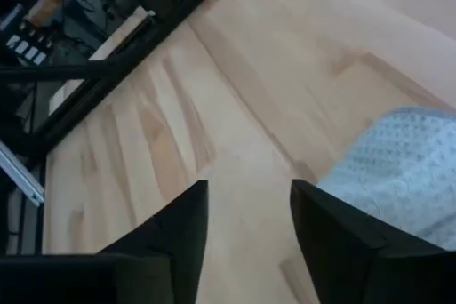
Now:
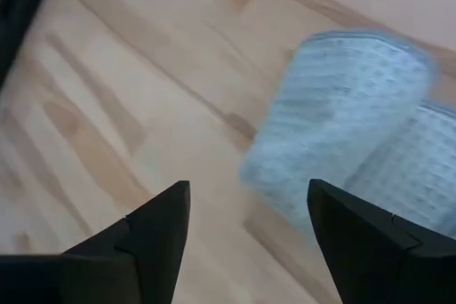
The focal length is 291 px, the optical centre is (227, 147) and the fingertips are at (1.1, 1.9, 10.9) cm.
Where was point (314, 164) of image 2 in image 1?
[371, 208]
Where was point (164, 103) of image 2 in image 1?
[242, 136]
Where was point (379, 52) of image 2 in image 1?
out of view
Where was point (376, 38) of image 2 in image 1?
out of view
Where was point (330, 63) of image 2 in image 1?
[408, 133]
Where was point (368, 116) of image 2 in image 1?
[435, 183]
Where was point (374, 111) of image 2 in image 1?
[443, 181]
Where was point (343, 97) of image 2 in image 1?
[414, 161]
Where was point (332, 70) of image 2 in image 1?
[408, 138]
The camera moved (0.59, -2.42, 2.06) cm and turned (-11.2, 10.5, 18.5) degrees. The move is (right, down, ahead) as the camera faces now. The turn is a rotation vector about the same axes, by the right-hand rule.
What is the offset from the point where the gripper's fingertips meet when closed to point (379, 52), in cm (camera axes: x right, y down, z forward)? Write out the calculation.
Same point in image 1: out of view, so can't triangulate
Depth ~ 13.6 cm
Right of the camera = (x - centre x) * depth / focal length = (379 - 227) * 13.6 / 291 = 7.1 cm
Down from the camera = (y - centre y) * depth / focal length = (52 - 147) * 13.6 / 291 = -4.4 cm
From the fingertips = (right, down, depth) - fingertips = (7.1, -4.4, 13.6) - (1.1, 1.9, 10.9) = (6.0, -6.3, 2.7) cm
Between the fingers? no
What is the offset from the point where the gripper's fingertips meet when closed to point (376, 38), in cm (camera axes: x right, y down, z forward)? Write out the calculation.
Same point in image 1: out of view, so can't triangulate
Depth ~ 14.0 cm
Right of the camera = (x - centre x) * depth / focal length = (376 - 227) * 14.0 / 291 = 7.2 cm
Down from the camera = (y - centre y) * depth / focal length = (38 - 147) * 14.0 / 291 = -5.2 cm
From the fingertips = (right, down, depth) - fingertips = (7.2, -5.2, 14.0) - (1.1, 1.9, 10.9) = (6.1, -7.1, 3.1) cm
Between the fingers? no
